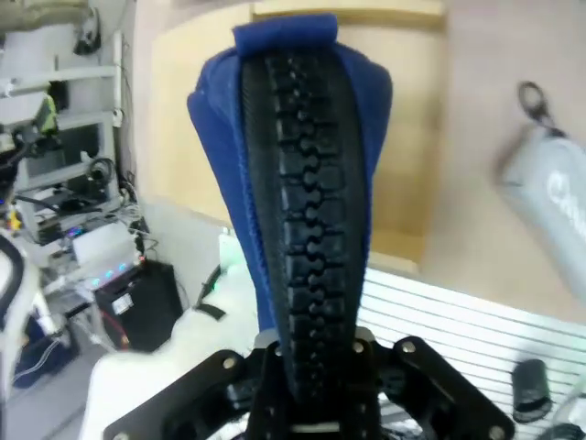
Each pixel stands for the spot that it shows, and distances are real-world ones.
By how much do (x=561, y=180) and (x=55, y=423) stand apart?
385.9 cm

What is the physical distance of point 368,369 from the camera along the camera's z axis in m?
0.093

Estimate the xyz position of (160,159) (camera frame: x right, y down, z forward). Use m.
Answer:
(-0.190, -0.094, 0.438)

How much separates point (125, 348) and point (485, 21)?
219.0 centimetres

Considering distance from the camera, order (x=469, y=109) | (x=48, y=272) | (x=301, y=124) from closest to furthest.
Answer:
(x=301, y=124), (x=469, y=109), (x=48, y=272)

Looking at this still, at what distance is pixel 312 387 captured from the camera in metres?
0.084

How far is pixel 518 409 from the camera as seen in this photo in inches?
16.62

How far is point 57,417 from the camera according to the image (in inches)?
89.95

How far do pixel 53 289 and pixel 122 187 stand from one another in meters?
0.787

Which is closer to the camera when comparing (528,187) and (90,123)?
(528,187)

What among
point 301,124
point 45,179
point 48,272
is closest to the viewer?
point 301,124

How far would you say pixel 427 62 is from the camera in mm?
295

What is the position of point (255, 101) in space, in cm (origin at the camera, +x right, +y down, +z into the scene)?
(-0.8, -2.7, 6.7)

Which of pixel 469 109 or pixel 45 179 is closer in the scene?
pixel 469 109

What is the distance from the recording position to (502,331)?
488 millimetres

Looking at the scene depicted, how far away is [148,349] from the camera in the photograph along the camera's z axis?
72.37 inches

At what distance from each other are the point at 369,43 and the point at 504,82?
0.152 metres

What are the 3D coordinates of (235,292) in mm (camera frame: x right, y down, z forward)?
(-98, 114, 547)

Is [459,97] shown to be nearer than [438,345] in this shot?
Yes

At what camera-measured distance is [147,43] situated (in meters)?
0.437

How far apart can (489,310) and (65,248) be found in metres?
2.190

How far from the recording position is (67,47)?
1.717 meters
